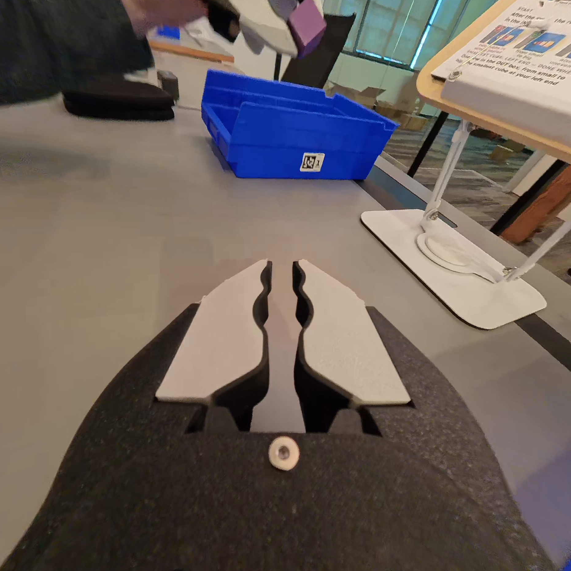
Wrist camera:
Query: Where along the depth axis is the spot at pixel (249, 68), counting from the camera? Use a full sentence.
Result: The camera is separated from the spot at pixel (249, 68) by 408.5 cm.
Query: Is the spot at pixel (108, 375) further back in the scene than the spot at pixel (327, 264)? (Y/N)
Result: N.
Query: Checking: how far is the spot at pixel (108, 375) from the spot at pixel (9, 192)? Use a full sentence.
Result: The Euclidean distance from the spot at pixel (108, 375) to the spot at pixel (9, 192) measures 26.2 cm.
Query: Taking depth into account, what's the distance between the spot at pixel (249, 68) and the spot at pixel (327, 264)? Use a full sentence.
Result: The spot at pixel (249, 68) and the spot at pixel (327, 264) are 526.8 cm apart.
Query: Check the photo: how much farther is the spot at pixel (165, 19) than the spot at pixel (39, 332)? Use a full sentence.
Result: The distance from the camera to the spot at pixel (165, 19) exceeds that to the spot at pixel (39, 332) by 8.5 cm.
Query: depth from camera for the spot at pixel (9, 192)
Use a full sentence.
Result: In camera coordinates, the spot at pixel (9, 192) has a depth of 26.3 cm.
